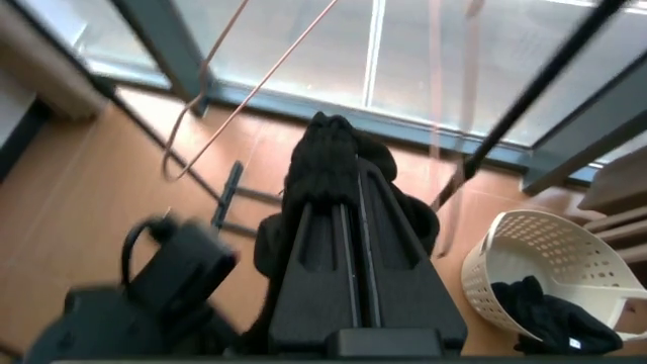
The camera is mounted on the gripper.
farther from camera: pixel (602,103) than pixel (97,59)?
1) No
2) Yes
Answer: 1
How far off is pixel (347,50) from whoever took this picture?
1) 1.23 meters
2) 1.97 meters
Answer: 1
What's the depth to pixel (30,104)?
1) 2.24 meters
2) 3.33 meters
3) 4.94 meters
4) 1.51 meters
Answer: 4
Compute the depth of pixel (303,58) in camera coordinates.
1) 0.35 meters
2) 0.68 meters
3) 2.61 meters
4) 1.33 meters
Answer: 4
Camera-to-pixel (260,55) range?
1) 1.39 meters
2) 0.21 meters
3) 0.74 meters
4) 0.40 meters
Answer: 1
